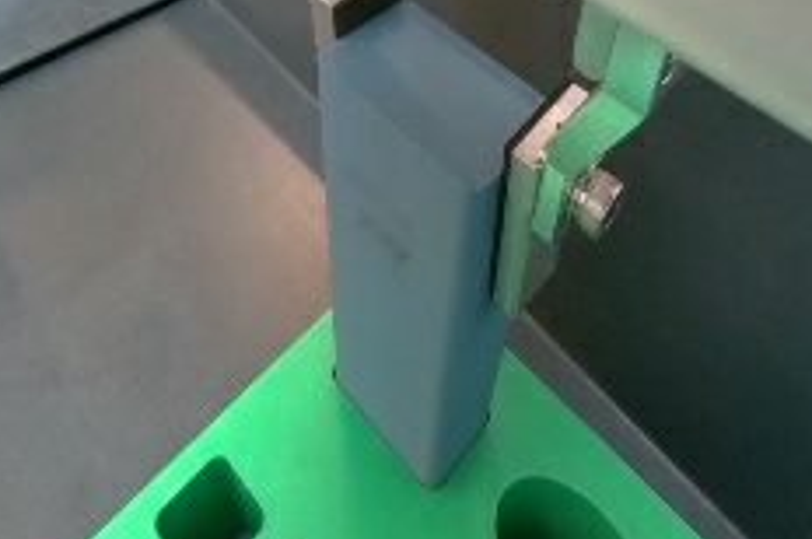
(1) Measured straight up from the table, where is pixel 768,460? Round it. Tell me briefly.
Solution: Relative to the table, the height of pixel 768,460 is 1 inch.
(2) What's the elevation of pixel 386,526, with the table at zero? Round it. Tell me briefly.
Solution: Relative to the table, the height of pixel 386,526 is 2 inches.
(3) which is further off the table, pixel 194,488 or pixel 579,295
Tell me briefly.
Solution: Of pixel 194,488 and pixel 579,295, pixel 194,488 is higher.
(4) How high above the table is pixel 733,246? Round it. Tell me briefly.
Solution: Pixel 733,246 is 3 inches above the table.
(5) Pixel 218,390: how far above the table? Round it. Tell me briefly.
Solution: Relative to the table, the height of pixel 218,390 is 0 inches.
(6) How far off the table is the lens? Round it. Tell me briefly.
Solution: The camera is 9 inches above the table.
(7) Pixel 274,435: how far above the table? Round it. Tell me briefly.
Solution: Pixel 274,435 is 2 inches above the table.
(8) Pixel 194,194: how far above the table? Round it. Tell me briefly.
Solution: Pixel 194,194 is 0 inches above the table.
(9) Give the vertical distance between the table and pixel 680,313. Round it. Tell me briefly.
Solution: Pixel 680,313 is 2 inches above the table.
